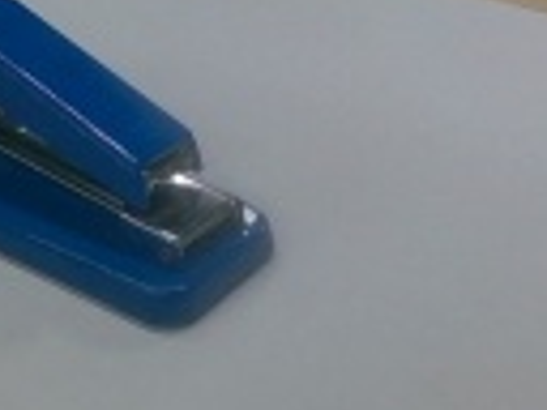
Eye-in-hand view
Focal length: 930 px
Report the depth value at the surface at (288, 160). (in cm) 30.1
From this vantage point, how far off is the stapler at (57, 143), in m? 0.241
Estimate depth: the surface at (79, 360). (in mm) 221
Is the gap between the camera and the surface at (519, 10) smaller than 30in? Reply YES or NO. YES
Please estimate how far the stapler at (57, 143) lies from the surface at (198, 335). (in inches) 2.5
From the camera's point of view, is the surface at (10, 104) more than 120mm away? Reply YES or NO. YES
